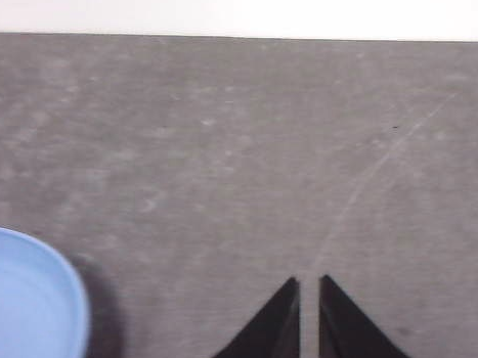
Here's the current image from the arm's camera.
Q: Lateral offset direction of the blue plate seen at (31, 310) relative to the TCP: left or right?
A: I'm going with left.
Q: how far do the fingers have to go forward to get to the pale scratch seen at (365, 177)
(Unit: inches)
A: The pale scratch seen at (365, 177) is 10.1 inches ahead.
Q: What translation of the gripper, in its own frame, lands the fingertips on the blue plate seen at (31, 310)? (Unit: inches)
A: The hand-frame displacement from the fingertips to the blue plate seen at (31, 310) is 5.9 inches to the left, 3.3 inches down and 4.1 inches forward.
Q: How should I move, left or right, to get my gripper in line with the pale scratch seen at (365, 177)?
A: Going by the photo, right.
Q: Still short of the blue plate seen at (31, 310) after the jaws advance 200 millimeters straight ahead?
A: No.
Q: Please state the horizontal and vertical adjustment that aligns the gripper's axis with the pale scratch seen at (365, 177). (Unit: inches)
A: The sideways and vertical offset from the gripper's axis to the pale scratch seen at (365, 177) is 1.9 inches to the right and 2.5 inches down.
